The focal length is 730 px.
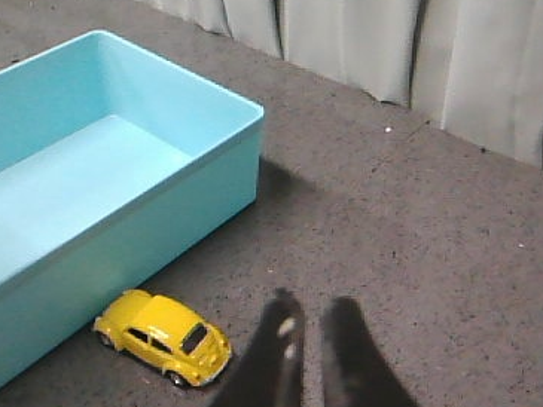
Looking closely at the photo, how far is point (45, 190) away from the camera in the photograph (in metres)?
0.710

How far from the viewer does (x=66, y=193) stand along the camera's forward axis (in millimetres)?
705

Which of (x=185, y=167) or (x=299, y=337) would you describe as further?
(x=185, y=167)

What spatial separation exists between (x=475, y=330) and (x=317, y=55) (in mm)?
395

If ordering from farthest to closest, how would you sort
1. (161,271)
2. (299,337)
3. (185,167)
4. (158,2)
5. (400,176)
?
(158,2) → (400,176) → (161,271) → (185,167) → (299,337)

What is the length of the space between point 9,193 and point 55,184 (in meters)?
0.042

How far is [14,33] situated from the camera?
0.955 meters

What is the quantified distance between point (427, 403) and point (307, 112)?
1.223 feet

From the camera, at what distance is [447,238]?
652 mm

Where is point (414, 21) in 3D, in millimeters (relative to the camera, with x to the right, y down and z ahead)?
(146, -187, 730)

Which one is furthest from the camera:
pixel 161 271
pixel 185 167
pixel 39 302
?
pixel 161 271

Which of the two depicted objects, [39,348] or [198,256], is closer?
[39,348]

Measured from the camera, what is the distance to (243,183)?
0.656 meters

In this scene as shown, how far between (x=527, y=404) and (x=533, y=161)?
10.83 inches

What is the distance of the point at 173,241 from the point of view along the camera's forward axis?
2.029 feet

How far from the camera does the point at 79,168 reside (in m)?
0.733

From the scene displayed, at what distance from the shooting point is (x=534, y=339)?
22.37 inches

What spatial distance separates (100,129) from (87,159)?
5.1cm

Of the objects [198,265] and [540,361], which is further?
[198,265]

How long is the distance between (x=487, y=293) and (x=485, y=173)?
15.7 cm

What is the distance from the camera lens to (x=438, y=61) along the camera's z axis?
74.3 centimetres

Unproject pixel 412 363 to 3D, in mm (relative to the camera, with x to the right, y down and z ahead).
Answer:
(107, 120, 557)

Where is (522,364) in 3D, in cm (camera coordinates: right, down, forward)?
(18.9, 12.1, 55.2)
